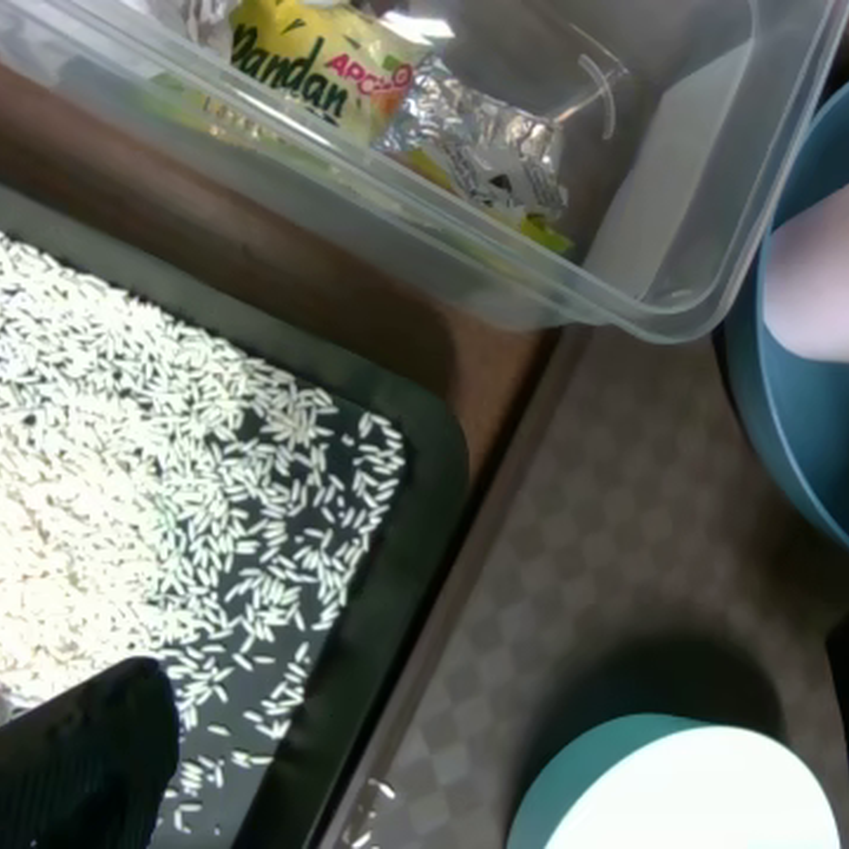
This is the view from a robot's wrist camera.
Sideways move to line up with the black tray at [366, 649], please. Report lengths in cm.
left: 5.1

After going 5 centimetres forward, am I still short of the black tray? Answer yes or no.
yes

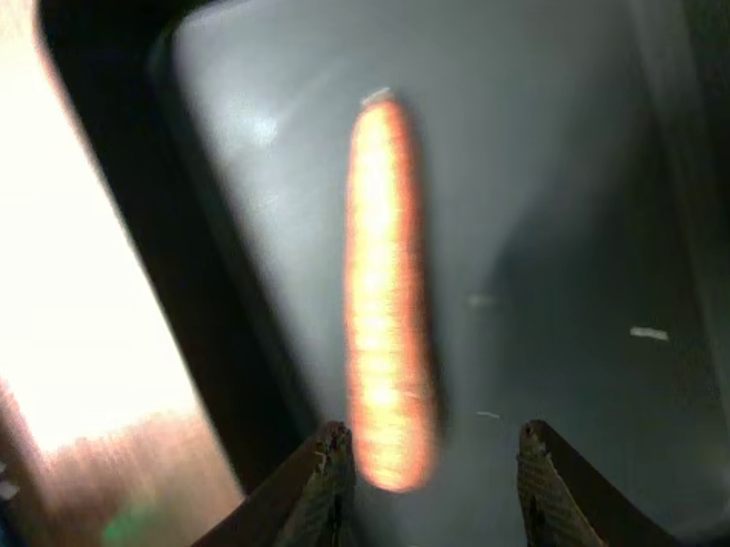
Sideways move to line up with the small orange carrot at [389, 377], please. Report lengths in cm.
left: 1.2

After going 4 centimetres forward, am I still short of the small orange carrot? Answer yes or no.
yes

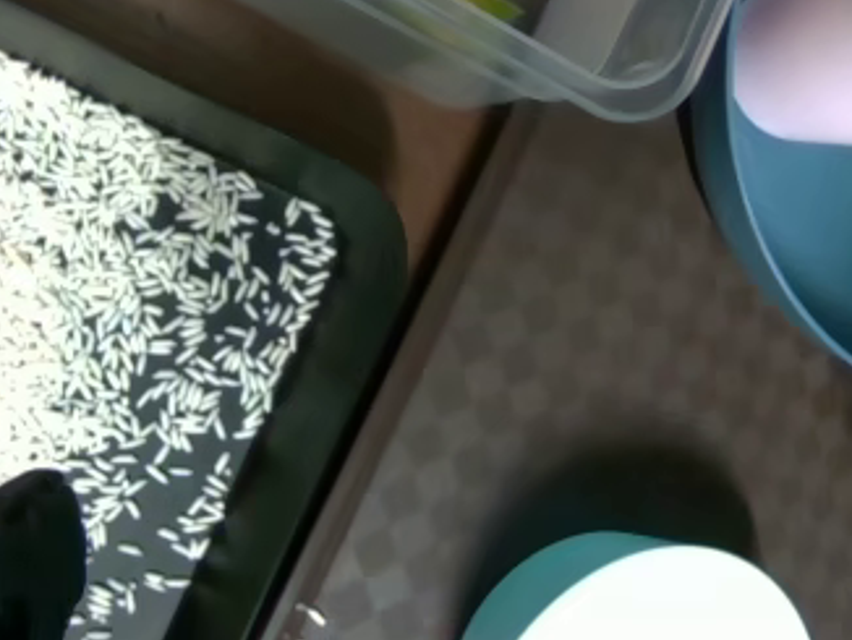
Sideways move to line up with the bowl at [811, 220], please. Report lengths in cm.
right: 12.7

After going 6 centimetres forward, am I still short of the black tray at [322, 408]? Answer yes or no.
yes

